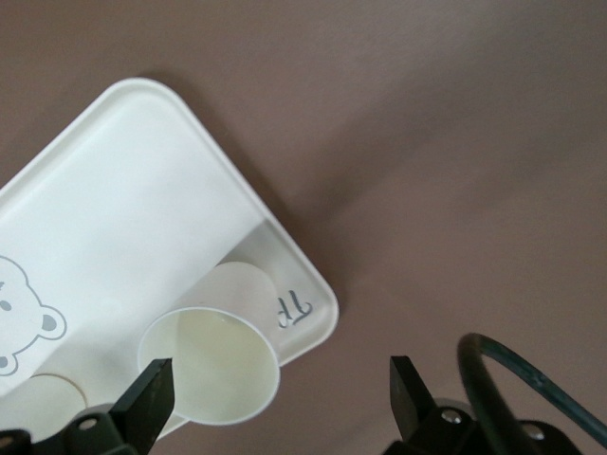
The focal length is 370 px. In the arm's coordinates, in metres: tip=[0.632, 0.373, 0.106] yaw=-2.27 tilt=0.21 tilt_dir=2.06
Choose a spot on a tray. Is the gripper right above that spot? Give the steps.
Tray: pixel (131, 204)
Going straight down, the gripper lands at: (300, 270)
Gap right in the image: about -0.116 m
Gap up in the image: about 0.046 m
Image right, in the arm's axes = (cos(yaw), sin(yaw)) = (cos(-2.27), sin(-2.27)) = (-0.644, -0.765)
Image up, in the arm's axes = (-sin(yaw), cos(yaw)) = (0.765, -0.644)
Move = gap right * image right + gap up * image up = -0.116 * (-0.644, -0.765) + 0.046 * (0.765, -0.644) = (0.110, 0.059) m
New position = tip + move = (0.632, 0.373) + (0.110, 0.059) = (0.742, 0.432) m
Distance to move = sqrt(0.110^2 + 0.059^2) = 0.125 m
Lined up (within 0.02 m)? 0.125 >= 0.02, so no
